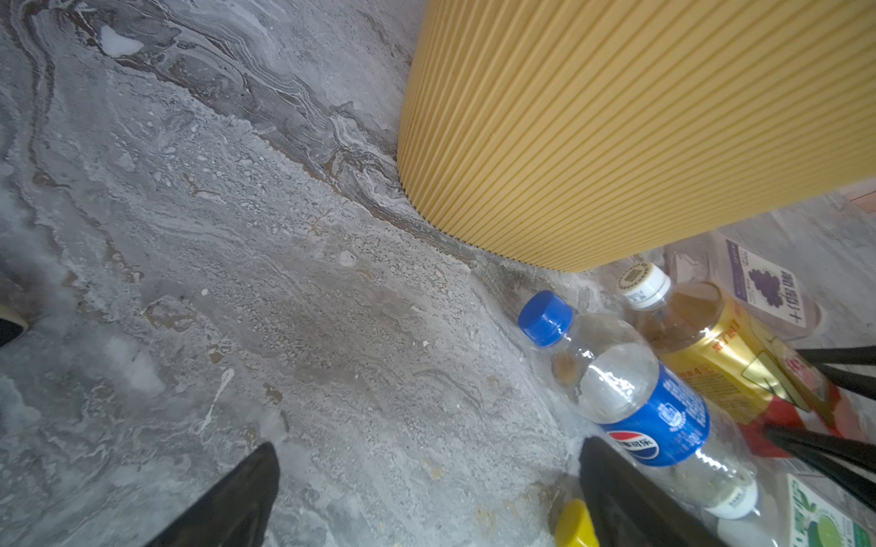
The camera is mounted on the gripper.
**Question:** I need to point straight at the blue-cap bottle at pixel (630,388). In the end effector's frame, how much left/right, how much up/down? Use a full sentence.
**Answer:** It's 0.115 m right and 0.040 m down in the gripper's frame.

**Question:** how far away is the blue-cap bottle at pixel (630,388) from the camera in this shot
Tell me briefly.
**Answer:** 0.173 m, roughly.

